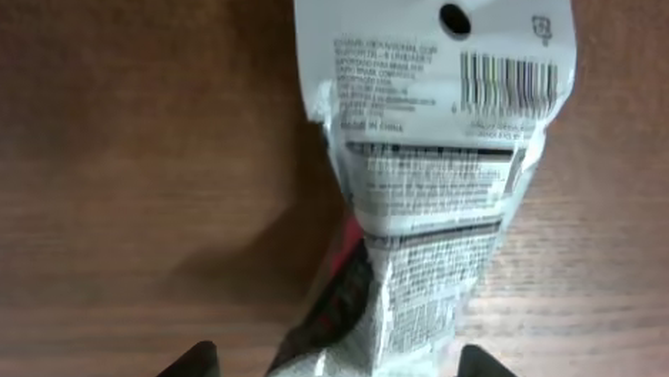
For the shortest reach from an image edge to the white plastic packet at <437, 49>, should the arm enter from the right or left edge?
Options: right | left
right
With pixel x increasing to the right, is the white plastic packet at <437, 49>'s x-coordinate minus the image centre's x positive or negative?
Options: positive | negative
positive
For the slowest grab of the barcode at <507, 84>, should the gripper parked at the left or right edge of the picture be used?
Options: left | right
left
